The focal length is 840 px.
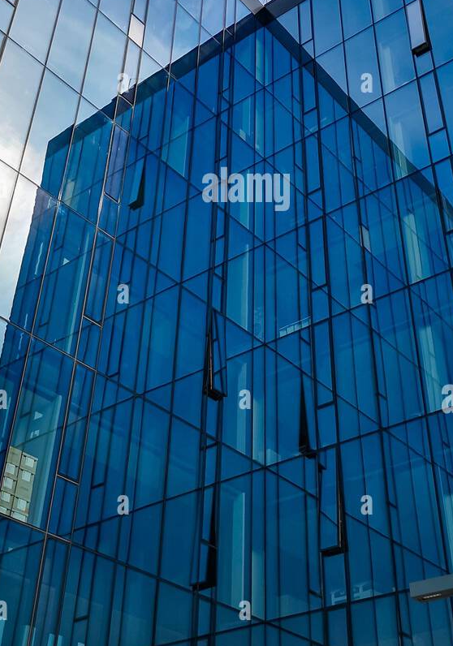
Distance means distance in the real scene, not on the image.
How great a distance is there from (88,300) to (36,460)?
432 centimetres

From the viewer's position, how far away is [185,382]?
22365 millimetres

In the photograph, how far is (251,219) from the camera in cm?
2528

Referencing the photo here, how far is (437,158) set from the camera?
875 inches

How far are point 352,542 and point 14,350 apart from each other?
8555 millimetres

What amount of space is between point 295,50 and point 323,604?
59.5ft

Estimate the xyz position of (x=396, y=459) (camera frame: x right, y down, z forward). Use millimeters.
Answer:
(3905, 3105, 19753)

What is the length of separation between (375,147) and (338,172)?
132cm

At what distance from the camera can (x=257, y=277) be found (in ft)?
79.4

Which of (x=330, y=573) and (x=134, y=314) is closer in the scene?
(x=330, y=573)

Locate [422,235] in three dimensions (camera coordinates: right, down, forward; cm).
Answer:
(510, -227, 2174)

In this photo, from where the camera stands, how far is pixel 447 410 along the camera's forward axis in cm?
1958

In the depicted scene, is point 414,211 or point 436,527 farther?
point 414,211

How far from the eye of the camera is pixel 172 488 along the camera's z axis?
2106 cm

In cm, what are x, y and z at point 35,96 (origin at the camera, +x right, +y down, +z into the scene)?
(-452, -533, 1957)

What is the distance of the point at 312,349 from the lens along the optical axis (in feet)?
73.7

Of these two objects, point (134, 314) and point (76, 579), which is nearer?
point (76, 579)

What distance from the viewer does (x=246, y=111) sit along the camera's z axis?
27498 millimetres

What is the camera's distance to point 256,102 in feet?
90.9

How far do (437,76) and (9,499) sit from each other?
15787mm

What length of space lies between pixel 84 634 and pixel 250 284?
9.96m
